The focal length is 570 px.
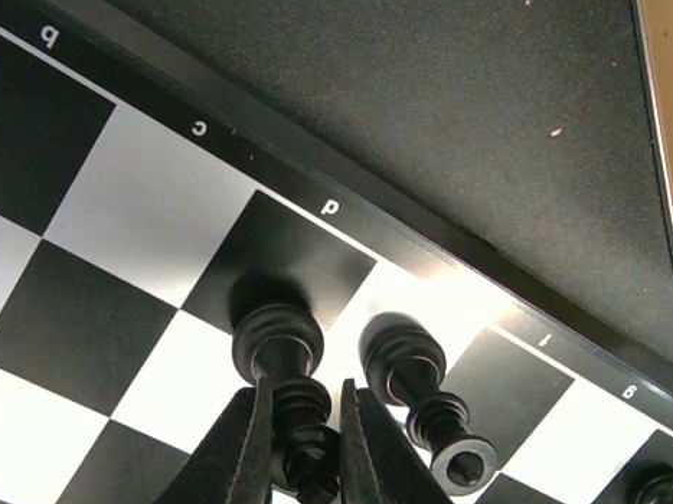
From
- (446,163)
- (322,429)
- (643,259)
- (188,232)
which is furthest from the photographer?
(643,259)

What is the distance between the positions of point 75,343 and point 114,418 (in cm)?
2.0

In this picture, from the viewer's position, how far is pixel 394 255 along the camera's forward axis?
0.126 metres

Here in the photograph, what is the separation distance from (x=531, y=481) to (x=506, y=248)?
63 mm

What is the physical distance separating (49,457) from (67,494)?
11 mm

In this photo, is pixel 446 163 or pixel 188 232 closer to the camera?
pixel 188 232

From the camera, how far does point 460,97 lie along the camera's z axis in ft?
0.436

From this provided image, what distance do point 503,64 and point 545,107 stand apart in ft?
0.051

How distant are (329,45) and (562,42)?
5.6 centimetres

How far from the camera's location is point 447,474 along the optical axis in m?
0.101

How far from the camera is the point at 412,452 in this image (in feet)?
0.232

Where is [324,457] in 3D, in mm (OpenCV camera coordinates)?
(-2, 32, 91)

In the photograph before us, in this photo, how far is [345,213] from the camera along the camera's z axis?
0.395ft

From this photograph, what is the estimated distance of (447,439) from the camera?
0.101 meters

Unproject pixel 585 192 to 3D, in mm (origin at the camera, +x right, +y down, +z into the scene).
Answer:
(64, -16, 148)

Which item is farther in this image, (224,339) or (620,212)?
(620,212)

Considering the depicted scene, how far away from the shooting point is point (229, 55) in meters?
0.120

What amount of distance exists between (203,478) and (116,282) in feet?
0.213

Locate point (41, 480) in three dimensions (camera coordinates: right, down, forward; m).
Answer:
(-0.069, 0.053, 0.129)

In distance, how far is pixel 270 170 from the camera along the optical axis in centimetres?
11.4

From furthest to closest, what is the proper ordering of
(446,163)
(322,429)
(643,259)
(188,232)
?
(643,259), (446,163), (188,232), (322,429)

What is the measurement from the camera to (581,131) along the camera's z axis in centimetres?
14.2

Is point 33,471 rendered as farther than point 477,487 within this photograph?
Yes
